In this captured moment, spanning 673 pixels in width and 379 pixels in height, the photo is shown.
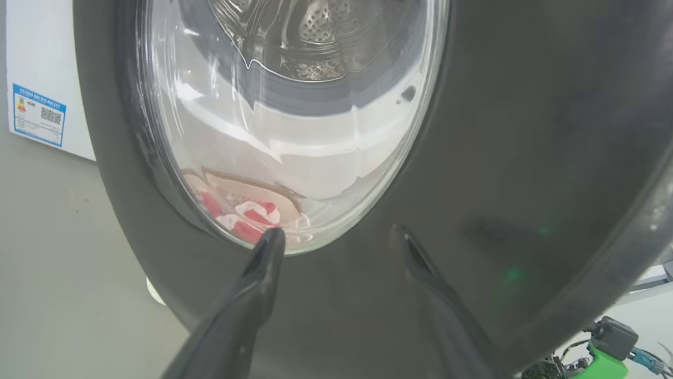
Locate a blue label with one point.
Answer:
[39,114]

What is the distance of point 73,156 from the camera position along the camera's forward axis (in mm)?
547

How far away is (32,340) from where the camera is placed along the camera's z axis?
0.364 metres

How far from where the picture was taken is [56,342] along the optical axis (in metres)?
0.381

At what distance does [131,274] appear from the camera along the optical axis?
1.658ft

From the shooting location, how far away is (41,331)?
0.376 m
